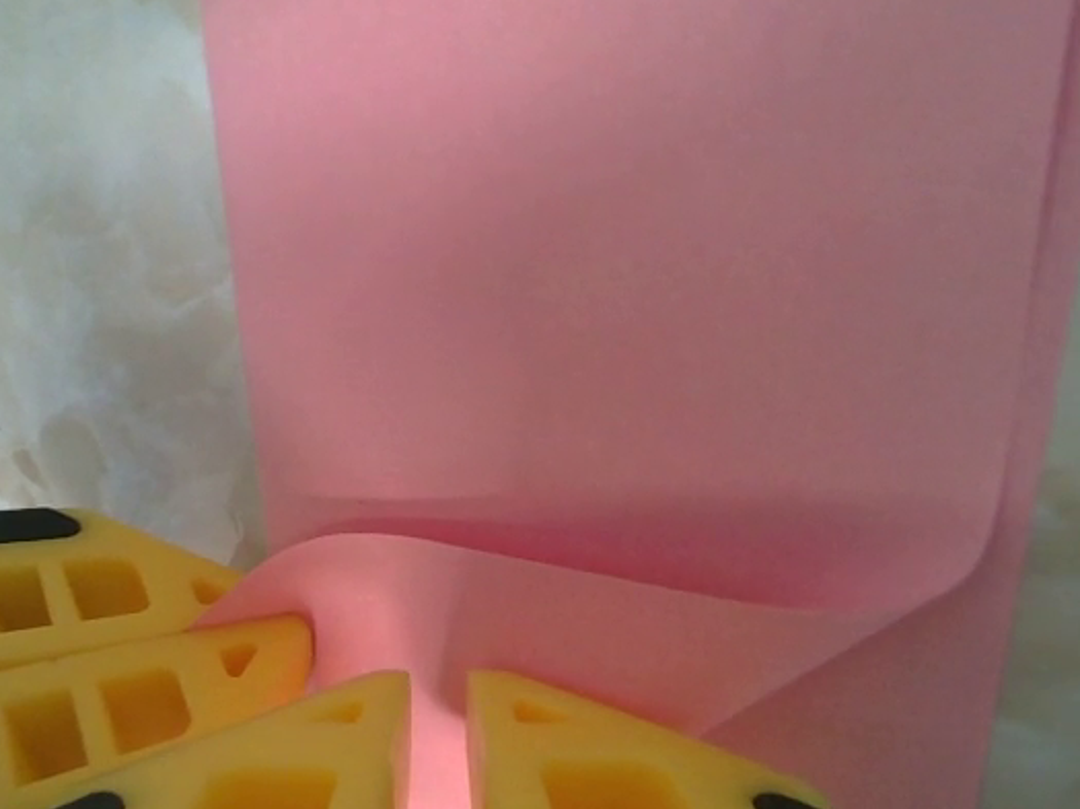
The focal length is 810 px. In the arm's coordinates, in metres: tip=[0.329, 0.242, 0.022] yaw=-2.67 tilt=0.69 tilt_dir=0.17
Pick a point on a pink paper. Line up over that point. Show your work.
Pink paper: pixel (657, 223)
Going straight down, the gripper lands at: (464, 690)
Offset right in the image ≈ 0.017 m
Offset up in the image ≈ 0.054 m
Image right, in the arm's axes = (cos(yaw), sin(yaw)) = (cos(-2.67), sin(-2.67)) = (-0.891, -0.454)
Image up, in the arm's axes = (-sin(yaw), cos(yaw)) = (0.454, -0.891)
Move = offset right × image right + offset up × image up = 0.017 × (-0.891, -0.454) + 0.054 × (0.454, -0.891) = (0.009, -0.056) m
New position = tip + move = (0.329, 0.242) + (0.009, -0.056) = (0.338, 0.186) m
Length of the move = √(0.009² + (-0.056)²) = 0.057 m
Lined up to begin with (within 0.02 m)? 0.057 ≥ 0.02, so no
